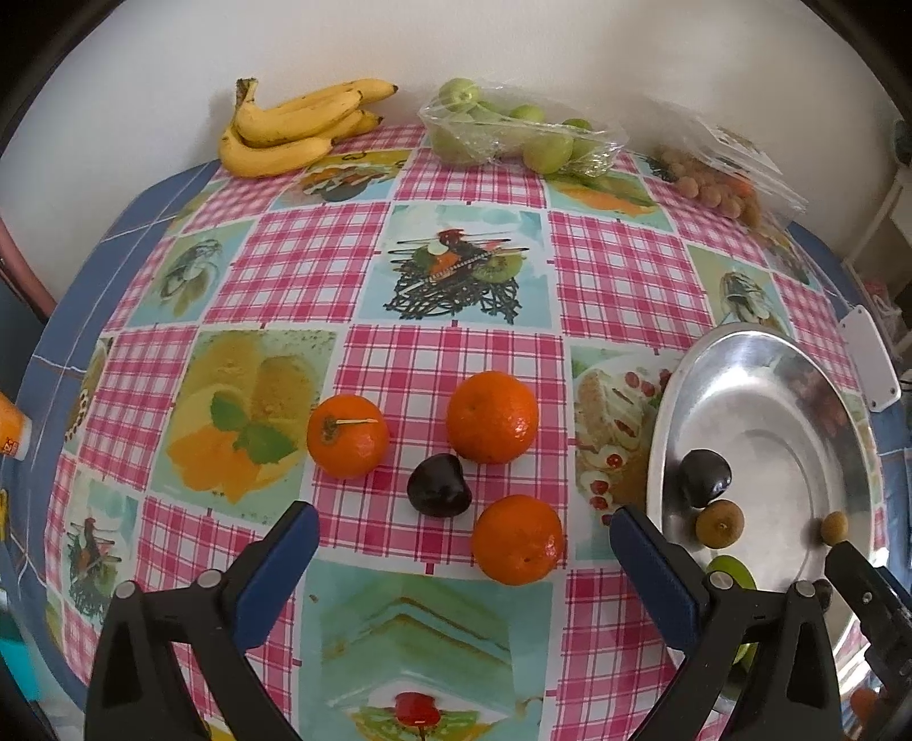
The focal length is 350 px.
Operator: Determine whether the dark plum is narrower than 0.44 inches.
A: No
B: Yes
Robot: A
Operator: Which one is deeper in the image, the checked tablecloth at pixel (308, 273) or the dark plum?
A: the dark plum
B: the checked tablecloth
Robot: B
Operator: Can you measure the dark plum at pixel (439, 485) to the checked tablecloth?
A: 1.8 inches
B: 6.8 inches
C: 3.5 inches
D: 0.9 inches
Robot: B
